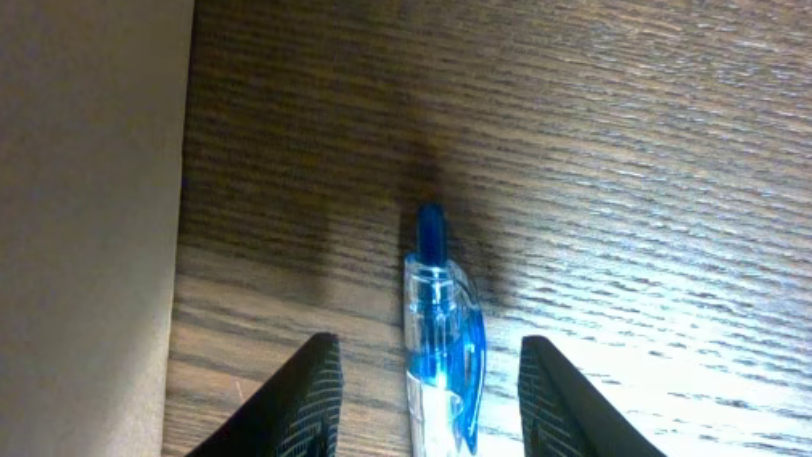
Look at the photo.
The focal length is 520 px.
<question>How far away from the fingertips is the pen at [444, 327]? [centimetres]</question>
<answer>1.0 centimetres</answer>
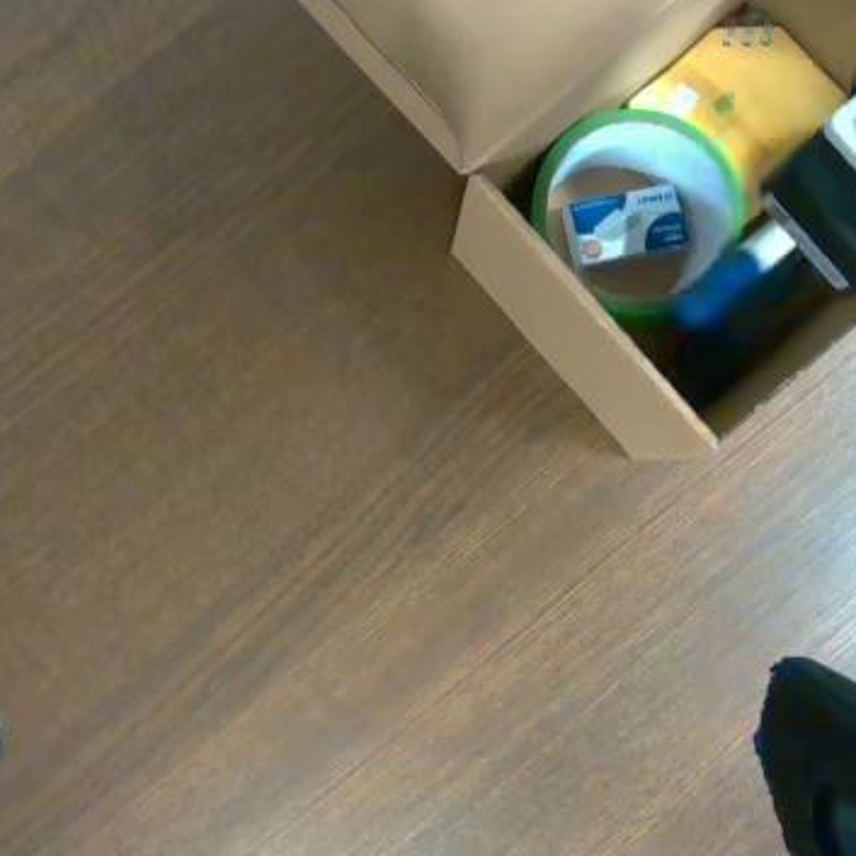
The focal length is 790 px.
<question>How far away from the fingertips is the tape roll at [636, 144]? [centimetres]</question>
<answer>32.6 centimetres</answer>
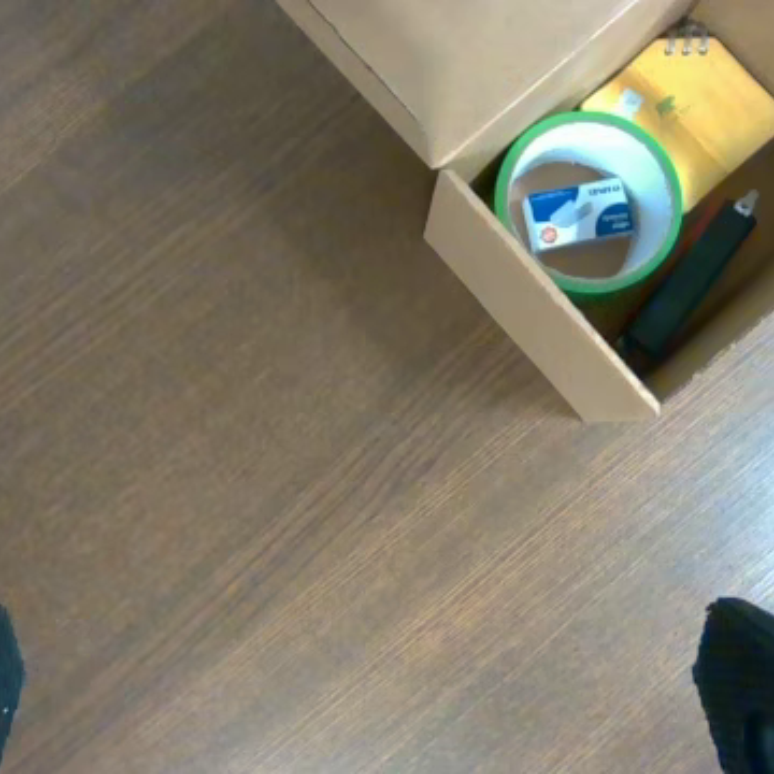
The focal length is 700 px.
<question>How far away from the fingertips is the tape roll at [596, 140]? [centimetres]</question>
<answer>32.3 centimetres</answer>
